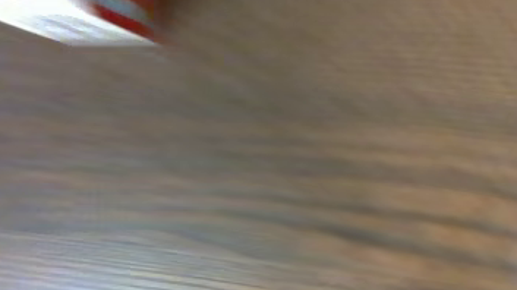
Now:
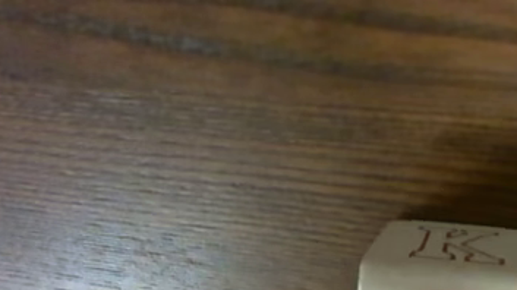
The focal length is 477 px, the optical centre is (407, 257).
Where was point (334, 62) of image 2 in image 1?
[500, 262]
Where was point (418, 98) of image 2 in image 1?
out of view
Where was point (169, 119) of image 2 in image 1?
out of view
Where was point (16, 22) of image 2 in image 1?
[261, 220]
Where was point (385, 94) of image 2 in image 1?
out of view
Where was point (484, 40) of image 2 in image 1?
out of view
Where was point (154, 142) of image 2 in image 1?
out of view
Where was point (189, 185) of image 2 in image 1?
out of view
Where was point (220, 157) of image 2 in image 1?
out of view
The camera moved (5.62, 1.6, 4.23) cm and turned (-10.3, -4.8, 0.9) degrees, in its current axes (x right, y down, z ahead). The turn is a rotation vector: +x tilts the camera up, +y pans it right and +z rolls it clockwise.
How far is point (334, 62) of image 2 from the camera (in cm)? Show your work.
Same point in image 1: (500, 262)
Lens distortion: small
Corrected for the turn = (500, 262) rotated by (10.3, 4.8, -0.9) degrees = (543, 173)
Parallax in x = 543 − 334 = 209 px
Pixels from centre = 543 − 407 = 136 px
Depth = (focal length × move right − pixels from centre × move ahead) ÷ parallax = (477 × 5.62 − 136 × 4.23) ÷ 209 = (2680.74 − 575.28) ÷ 209 = 2105.46 ÷ 209 = 10.1 cm
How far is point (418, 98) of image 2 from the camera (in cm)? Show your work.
Same point in image 1: out of view, so can't triangulate
Depth ≈ 10.0 cm
